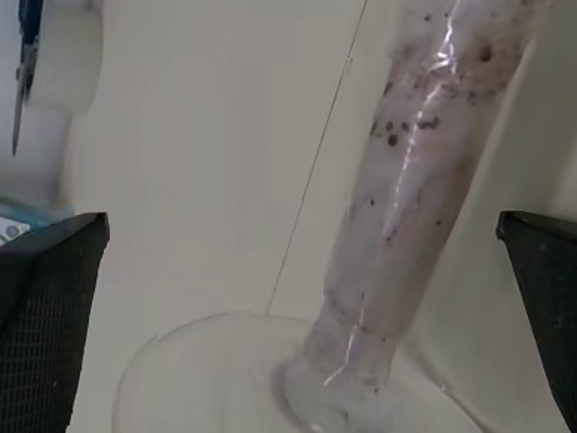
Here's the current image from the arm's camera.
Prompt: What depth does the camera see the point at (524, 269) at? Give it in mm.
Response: approx. 91 mm

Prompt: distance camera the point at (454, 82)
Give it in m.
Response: approx. 0.088 m

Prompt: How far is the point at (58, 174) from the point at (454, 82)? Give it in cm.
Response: approx. 52.3 cm

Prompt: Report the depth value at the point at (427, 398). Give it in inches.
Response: approx. 4.5 in

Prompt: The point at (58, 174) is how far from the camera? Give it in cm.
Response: approx. 54.8 cm

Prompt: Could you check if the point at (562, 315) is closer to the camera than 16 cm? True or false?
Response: true

